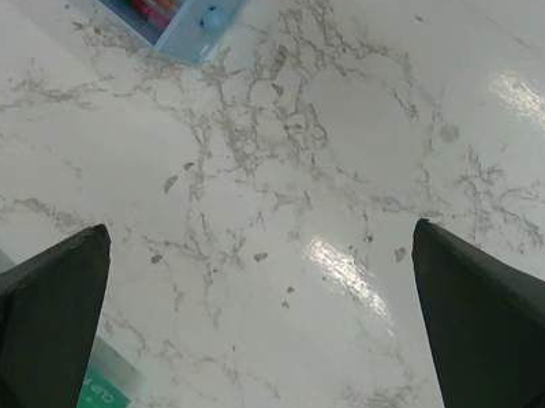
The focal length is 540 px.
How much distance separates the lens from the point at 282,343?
41.8 centimetres

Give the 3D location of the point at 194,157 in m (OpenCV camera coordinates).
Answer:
(-0.061, -0.037, 0.419)

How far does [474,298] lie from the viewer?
106 millimetres

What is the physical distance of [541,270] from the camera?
1.234 feet

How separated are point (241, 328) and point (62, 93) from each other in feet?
0.791

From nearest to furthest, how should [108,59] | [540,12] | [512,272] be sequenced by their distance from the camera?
[512,272], [540,12], [108,59]

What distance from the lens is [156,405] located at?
0.443 meters

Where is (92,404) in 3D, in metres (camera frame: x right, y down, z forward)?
(-0.133, 0.148, 0.402)

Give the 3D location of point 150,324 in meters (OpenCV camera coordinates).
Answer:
(-0.098, 0.097, 0.438)

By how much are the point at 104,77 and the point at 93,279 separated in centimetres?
32.8

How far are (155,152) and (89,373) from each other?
176mm

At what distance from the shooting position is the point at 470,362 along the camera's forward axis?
111 millimetres

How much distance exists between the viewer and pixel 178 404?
1.441 ft

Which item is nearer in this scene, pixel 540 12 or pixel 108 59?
pixel 540 12

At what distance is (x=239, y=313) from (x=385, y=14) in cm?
25.0

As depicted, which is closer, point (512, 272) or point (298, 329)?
point (512, 272)

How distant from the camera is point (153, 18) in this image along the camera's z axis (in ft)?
1.320

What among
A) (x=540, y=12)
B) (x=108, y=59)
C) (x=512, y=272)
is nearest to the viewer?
(x=512, y=272)

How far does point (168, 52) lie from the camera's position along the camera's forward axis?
0.353m

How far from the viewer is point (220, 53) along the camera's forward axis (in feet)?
1.336

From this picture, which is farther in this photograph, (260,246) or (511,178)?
(260,246)

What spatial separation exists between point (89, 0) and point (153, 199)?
172 mm

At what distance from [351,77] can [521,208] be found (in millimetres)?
150
